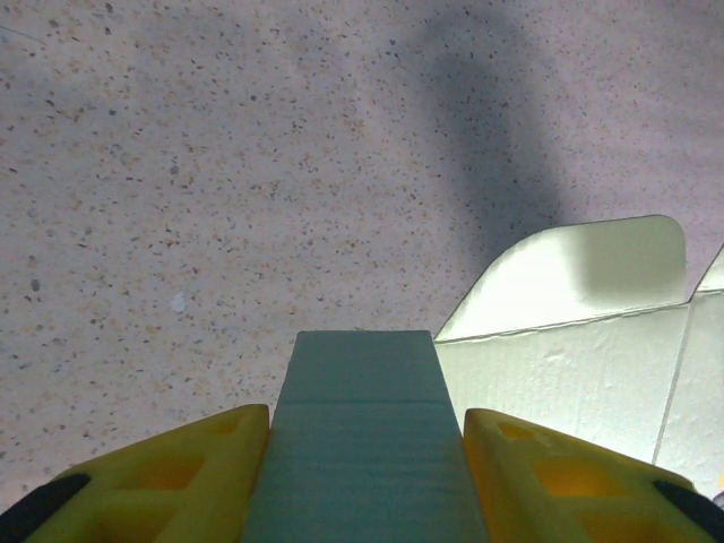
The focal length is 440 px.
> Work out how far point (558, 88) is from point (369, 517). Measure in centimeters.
41 centimeters
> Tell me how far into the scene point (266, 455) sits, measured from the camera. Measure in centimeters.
8 centimeters
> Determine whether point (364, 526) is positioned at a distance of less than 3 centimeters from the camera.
nope
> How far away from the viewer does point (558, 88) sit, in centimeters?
38 centimeters
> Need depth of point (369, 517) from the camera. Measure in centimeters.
7 centimeters
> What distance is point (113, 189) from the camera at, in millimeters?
220 millimeters
